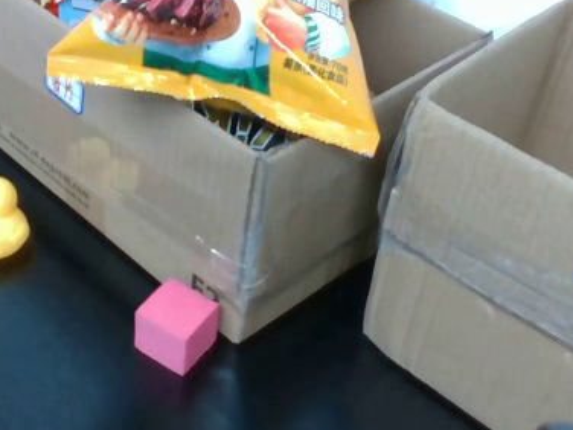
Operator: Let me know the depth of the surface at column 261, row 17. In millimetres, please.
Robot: About 464 millimetres.
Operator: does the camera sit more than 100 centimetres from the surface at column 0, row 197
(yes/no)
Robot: No.
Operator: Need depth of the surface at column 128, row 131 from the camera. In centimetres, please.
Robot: About 53.6 centimetres.
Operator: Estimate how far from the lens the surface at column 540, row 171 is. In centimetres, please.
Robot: About 43.6 centimetres.
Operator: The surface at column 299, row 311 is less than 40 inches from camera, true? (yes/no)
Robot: Yes.
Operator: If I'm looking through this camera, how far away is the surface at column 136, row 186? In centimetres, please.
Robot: About 56.2 centimetres.
